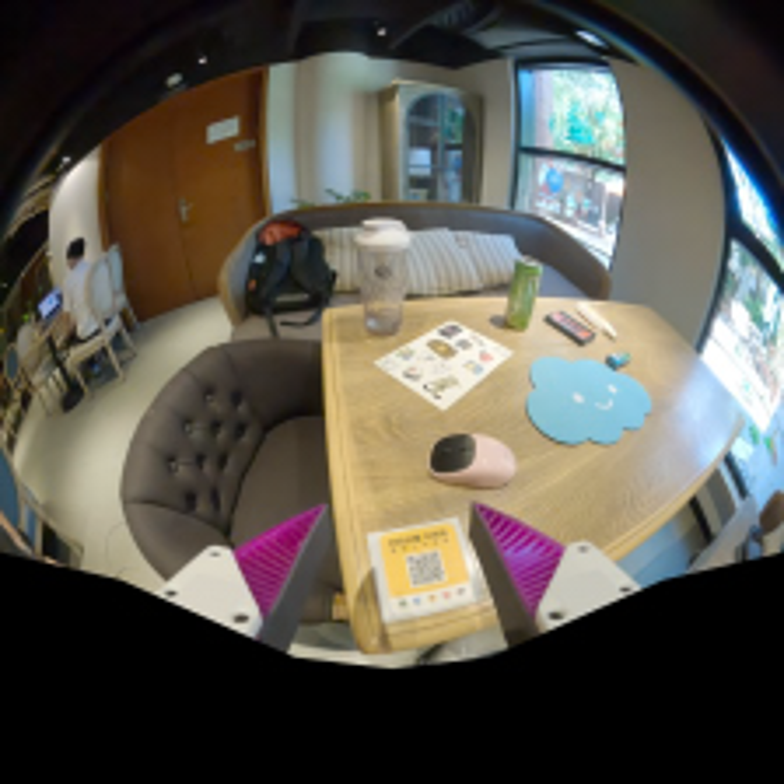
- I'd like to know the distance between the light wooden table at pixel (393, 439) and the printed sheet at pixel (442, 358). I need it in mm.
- 194mm.
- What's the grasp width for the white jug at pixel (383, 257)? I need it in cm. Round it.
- 8cm.
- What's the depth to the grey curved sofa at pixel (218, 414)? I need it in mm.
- 608mm.
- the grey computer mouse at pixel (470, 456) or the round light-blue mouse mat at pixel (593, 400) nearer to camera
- The grey computer mouse.
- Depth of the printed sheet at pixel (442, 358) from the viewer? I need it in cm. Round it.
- 53cm.
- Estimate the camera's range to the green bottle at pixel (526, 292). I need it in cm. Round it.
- 55cm.
